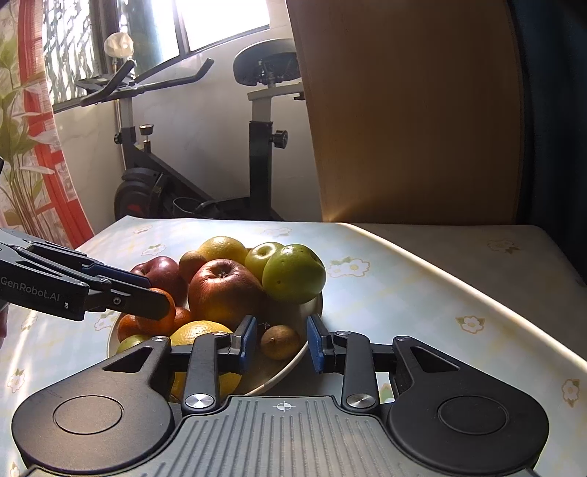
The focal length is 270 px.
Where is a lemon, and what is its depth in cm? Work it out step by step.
Location: (217, 247)
Opposite edges: (199, 247), (247, 251)
Size in the image = sqrt((247 - 199)^2 + (251 - 247)^2) = 48 px
Real size ≈ 4.7 cm
Distance = focal length * real size / size in the image = 270 * 4.7 / 48 = 26.4 cm
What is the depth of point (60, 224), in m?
0.70
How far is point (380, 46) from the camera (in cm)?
25.0
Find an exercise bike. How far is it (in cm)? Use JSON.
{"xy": [151, 191], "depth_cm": 94.8}
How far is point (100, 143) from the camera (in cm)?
108.0
